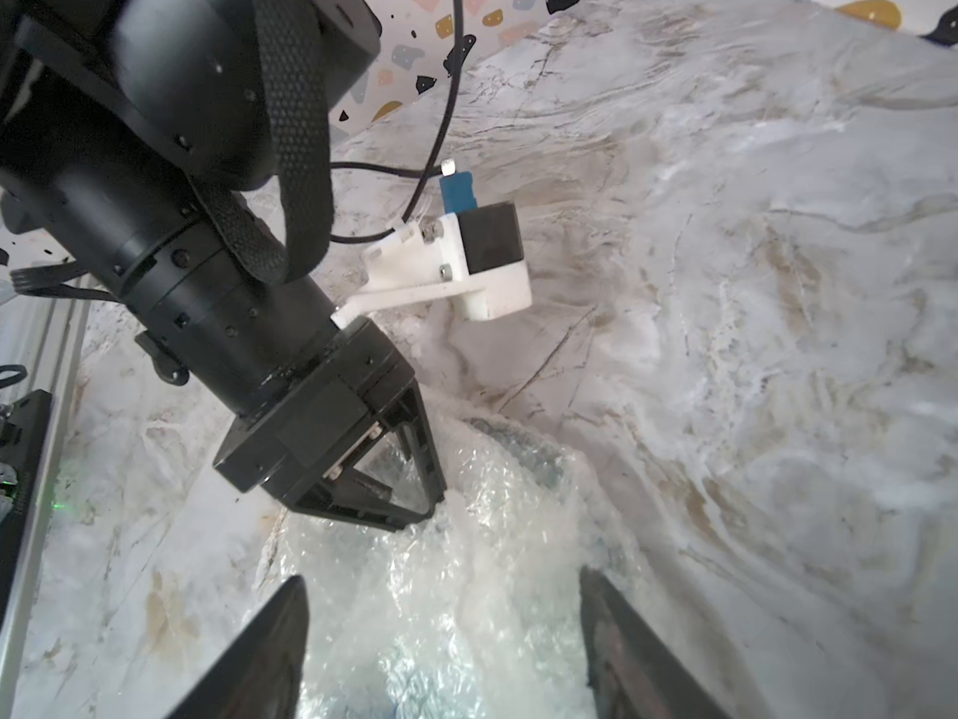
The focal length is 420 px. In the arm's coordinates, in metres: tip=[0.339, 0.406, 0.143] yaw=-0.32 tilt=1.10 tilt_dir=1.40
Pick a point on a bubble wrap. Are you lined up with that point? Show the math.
Bubble wrap: pixel (443, 634)
Going straight down, the gripper lands at: (506, 631)
Error right in the picture ≈ -0.025 m
Error up in the picture ≈ -0.001 m
Picture right, in the arm's axes = (cos(yaw), sin(yaw)) = (cos(-0.32), sin(-0.32)) = (0.949, -0.315)
Picture up, in the arm's axes = (-sin(yaw), cos(yaw)) = (0.315, 0.949)
Move = error right × picture right + error up × picture up = -0.025 × (0.949, -0.315) + (-0.001) × (0.315, 0.949) = (-0.024, 0.007) m
Goal = tip + move = (0.339, 0.406) + (-0.024, 0.007) = (0.315, 0.413) m
Length of the move = √((-0.024)² + 0.007²) = 0.025 m
Lined up (within 0.02 m)? 0.025 ≥ 0.02, so no
